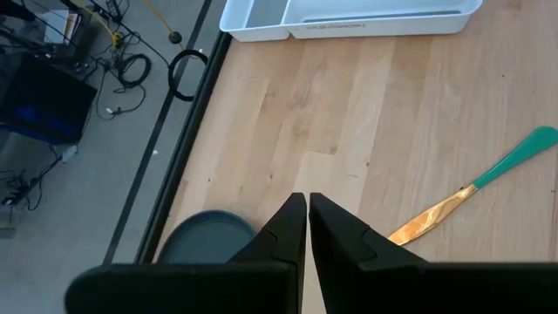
Distance from the fingertips to the green-handled utensil: 0.336 m.
